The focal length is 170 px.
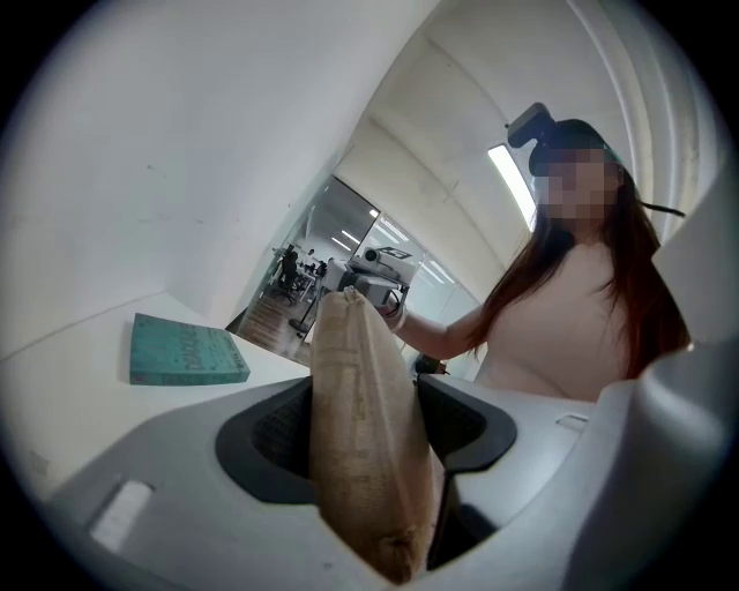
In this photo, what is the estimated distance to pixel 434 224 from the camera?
10.045 feet

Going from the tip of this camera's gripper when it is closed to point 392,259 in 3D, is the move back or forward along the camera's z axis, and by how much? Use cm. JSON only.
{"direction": "forward", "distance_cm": 14.7}

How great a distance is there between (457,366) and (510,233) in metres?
3.158

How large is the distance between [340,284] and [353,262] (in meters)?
0.110

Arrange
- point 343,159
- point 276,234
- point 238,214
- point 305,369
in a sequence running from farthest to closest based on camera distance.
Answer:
point 343,159
point 276,234
point 238,214
point 305,369

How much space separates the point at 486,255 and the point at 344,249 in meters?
3.198

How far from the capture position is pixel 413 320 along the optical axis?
0.355 m

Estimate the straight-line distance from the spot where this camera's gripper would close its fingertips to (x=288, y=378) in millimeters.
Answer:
476

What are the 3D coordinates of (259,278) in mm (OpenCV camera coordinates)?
(-1322, -148, 1912)

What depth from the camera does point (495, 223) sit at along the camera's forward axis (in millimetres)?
2808

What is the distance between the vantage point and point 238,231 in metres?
0.741

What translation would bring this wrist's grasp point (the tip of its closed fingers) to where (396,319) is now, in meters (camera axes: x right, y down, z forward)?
(0.037, -0.008, 0.167)

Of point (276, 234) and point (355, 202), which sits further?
point (355, 202)

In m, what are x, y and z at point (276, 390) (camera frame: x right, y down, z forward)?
(-0.049, 0.053, 0.079)

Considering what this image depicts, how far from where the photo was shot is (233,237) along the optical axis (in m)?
0.729

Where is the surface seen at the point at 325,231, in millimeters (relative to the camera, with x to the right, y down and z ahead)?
(-776, -1067, 2980)

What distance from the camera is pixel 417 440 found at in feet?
0.256

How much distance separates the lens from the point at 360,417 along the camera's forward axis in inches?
3.08

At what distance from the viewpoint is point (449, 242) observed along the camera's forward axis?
327.4cm

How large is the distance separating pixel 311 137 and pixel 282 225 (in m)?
0.985

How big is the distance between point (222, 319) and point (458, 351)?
5.435 ft

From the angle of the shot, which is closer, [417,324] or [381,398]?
[381,398]

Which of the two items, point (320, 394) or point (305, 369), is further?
point (305, 369)

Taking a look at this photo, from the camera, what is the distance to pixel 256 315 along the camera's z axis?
2.401 meters

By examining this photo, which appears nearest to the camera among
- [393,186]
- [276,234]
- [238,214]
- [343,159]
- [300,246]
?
[238,214]

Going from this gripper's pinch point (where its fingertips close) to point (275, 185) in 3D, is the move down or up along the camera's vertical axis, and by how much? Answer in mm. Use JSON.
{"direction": "up", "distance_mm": 654}

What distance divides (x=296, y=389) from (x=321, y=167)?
198.8cm
